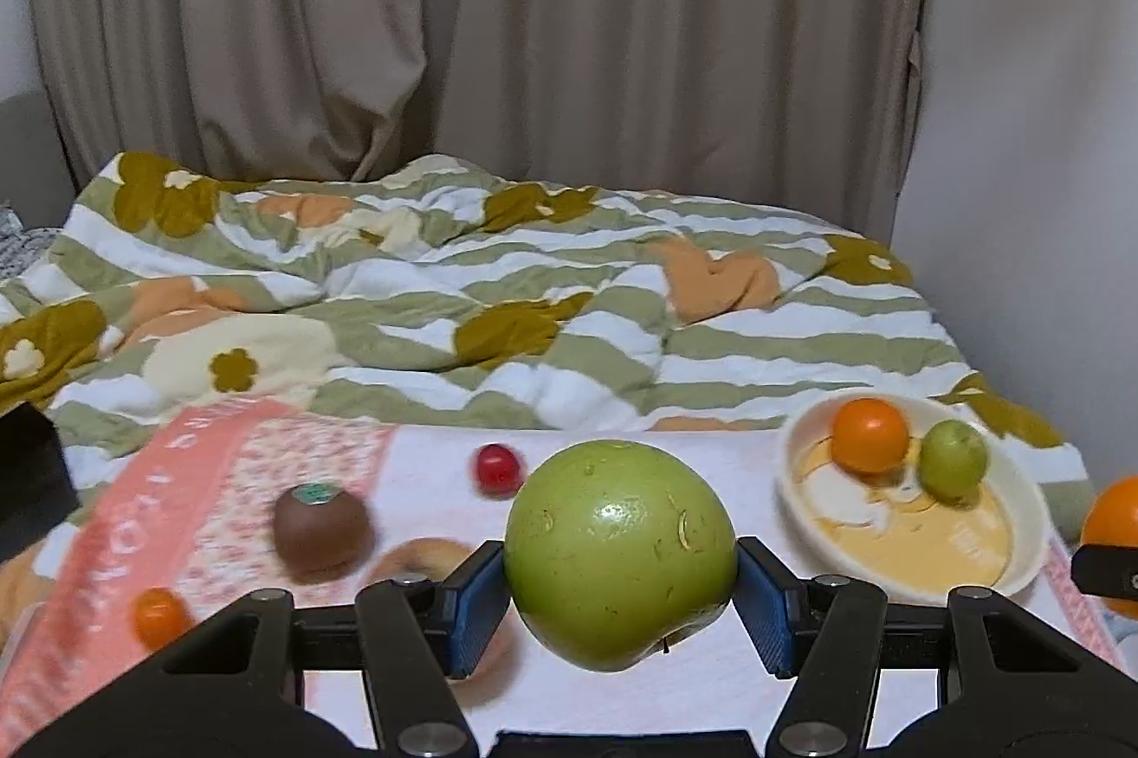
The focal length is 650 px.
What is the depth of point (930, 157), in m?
1.207
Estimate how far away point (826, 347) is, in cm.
91.2
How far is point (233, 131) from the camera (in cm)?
116.0
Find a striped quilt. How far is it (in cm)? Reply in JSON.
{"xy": [453, 294], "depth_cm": 90.5}
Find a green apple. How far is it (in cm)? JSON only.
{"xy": [617, 540], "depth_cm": 12.3}
